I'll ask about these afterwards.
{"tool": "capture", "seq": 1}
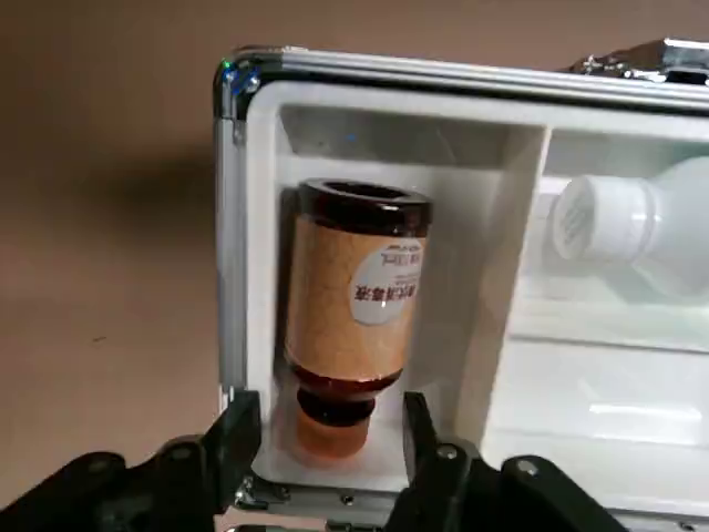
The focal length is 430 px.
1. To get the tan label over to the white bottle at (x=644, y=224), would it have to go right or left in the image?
right
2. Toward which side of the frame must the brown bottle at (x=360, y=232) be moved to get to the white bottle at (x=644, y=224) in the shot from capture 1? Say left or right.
right
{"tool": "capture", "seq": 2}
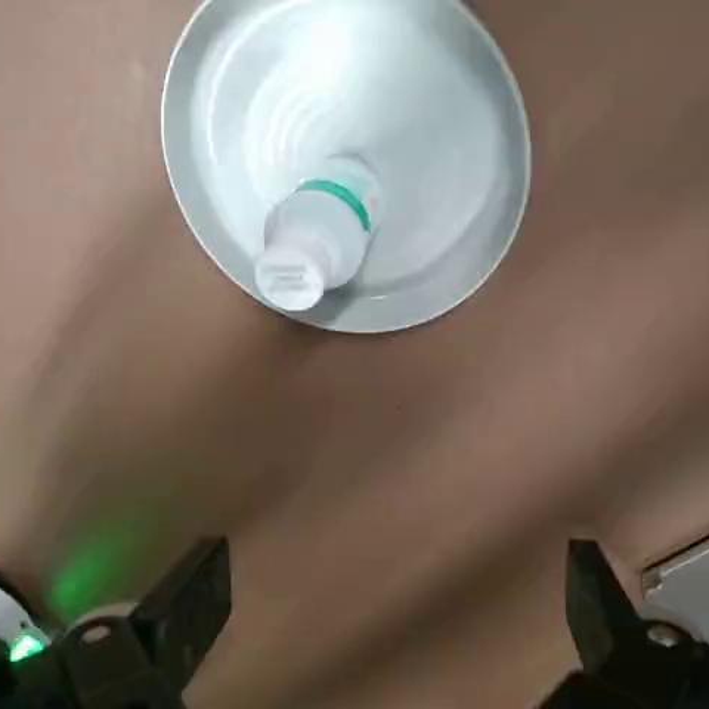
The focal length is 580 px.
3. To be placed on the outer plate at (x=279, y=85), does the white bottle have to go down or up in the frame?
up
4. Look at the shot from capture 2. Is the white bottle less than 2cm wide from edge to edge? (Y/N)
N
